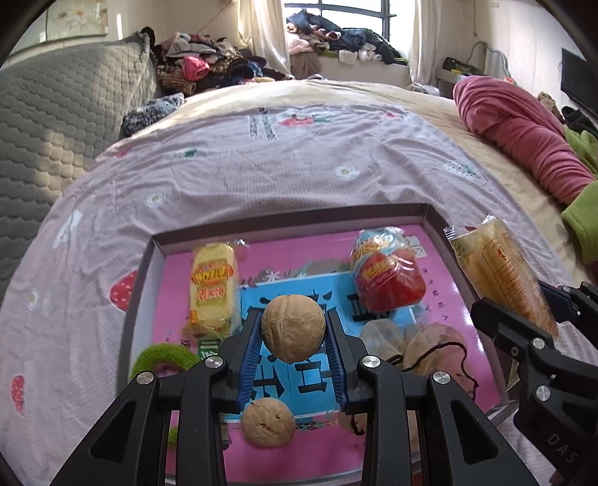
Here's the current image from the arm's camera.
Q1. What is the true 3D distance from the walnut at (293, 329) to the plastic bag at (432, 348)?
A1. ~0.088m

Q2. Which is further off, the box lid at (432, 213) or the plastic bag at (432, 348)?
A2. The box lid

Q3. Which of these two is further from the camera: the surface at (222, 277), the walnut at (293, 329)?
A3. The surface at (222, 277)

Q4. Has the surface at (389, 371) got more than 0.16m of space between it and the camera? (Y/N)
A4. N

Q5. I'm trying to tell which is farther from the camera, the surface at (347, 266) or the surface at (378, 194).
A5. The surface at (378, 194)

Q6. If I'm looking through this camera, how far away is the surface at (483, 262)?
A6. ~0.098m

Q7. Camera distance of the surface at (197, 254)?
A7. ~0.193m

